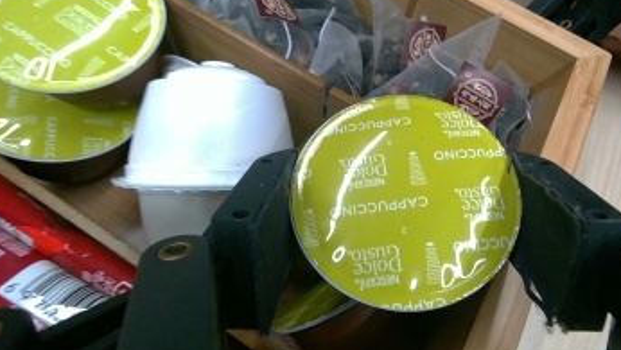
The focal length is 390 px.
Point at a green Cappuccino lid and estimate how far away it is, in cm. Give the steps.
Location: (406, 198)
Opposite edges: (293, 203), (519, 203)
Apparent size = 519 - 293 = 226 px
Real size ≈ 4.9 cm
Distance from the camera = focal length × real size / apparent size = 390 × 4.9 / 226 = 8.5 cm
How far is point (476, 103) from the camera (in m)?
0.139
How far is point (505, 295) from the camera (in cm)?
10.1
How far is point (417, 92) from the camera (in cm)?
14.7
